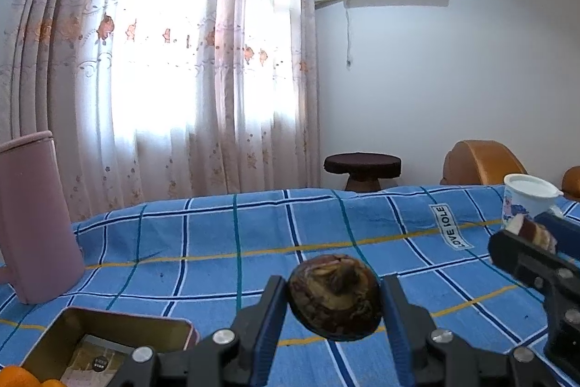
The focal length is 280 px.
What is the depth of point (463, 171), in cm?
147.8
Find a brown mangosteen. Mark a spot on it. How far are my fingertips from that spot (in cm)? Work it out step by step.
Where the fingertips would meet: pixel (332, 285), depth ≈ 13.1 cm
Brown mangosteen: pixel (335, 297), depth ≈ 10.6 cm
Ahead = object depth − fingertip depth = 10.6 − 13.1 = -2.5 cm
Right of the fingertips ≈ 0.1 cm
Down from the fingertips ≈ -0.2 cm
Distance = √(ahead² + right² + down²) = √((-2.5)² + 0.1² + (-0.2)²) = 2.5 cm
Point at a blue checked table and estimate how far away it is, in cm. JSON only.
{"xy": [341, 381], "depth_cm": 18.2}
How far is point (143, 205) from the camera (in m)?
0.38
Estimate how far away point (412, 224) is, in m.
0.41
